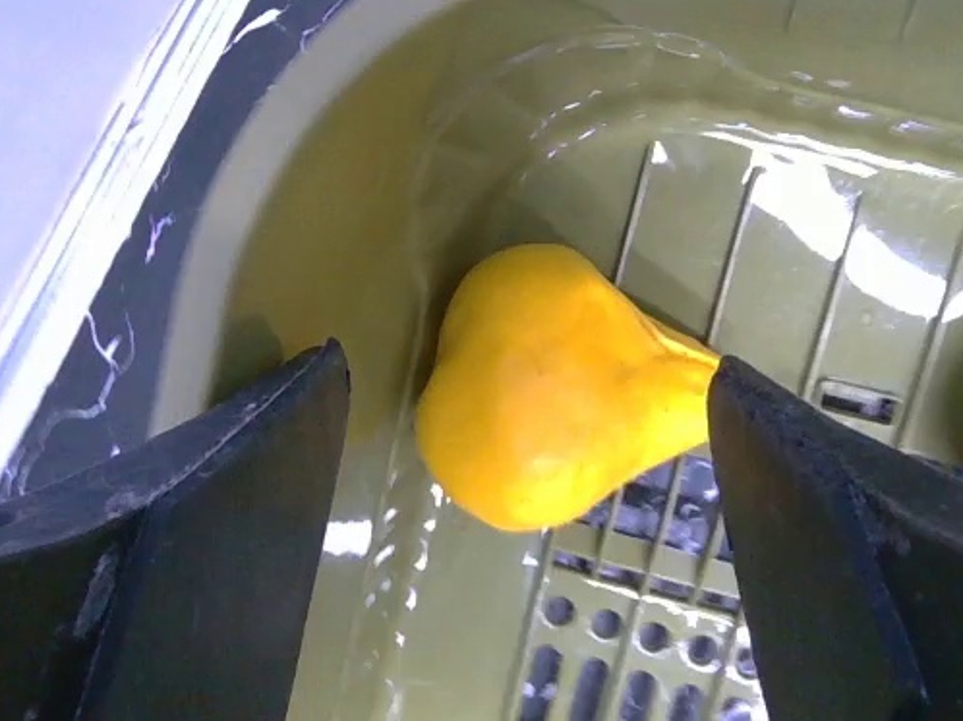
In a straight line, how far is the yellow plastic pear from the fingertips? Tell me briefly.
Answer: The yellow plastic pear is 5.1 centimetres away.
